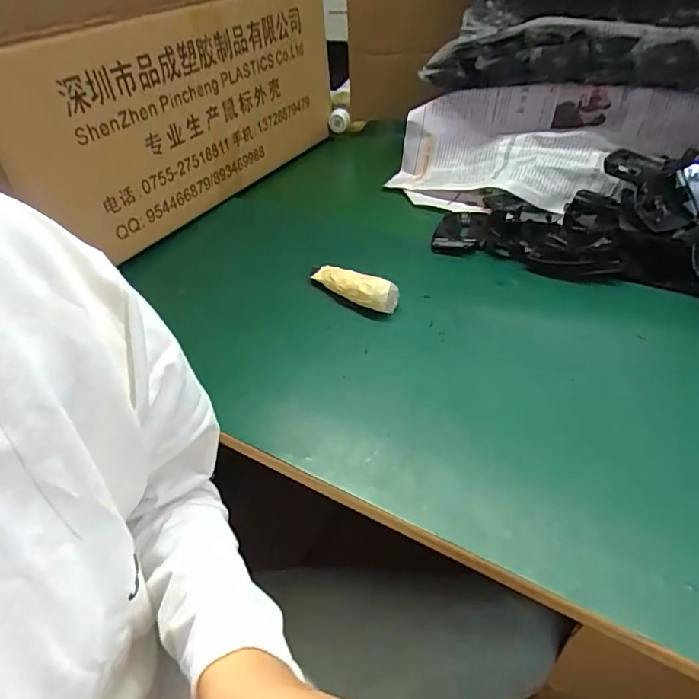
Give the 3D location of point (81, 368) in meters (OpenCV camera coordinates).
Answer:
(-0.118, 0.009, 0.219)

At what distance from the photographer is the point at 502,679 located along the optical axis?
1.505 ft

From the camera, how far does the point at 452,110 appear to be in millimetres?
579

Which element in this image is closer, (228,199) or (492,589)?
(492,589)

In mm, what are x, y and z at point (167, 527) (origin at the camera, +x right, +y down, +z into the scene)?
(-114, 111, 309)

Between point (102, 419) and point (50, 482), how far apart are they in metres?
0.041

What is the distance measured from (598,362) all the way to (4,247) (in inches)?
16.00

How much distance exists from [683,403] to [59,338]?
43.3cm

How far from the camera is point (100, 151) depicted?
0.481 meters

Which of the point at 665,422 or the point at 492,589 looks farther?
the point at 492,589

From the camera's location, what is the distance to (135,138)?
0.510 meters

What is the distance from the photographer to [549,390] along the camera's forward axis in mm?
417

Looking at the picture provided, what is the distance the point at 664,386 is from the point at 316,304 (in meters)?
0.299

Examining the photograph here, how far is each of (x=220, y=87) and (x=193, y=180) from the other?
116 mm

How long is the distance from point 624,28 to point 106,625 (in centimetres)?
65.9

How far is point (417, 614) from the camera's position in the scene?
17.67 inches

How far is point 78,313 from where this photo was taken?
214 millimetres

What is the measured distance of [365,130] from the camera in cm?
77.5

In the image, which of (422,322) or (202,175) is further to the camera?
(202,175)

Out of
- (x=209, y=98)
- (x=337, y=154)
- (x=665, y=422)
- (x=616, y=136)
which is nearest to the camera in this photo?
(x=665, y=422)

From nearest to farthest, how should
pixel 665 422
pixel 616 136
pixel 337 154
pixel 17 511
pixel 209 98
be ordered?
pixel 17 511, pixel 665 422, pixel 616 136, pixel 209 98, pixel 337 154

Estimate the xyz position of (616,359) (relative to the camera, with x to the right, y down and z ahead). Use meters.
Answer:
(0.219, 0.008, 0.406)

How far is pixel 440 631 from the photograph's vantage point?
0.443 metres
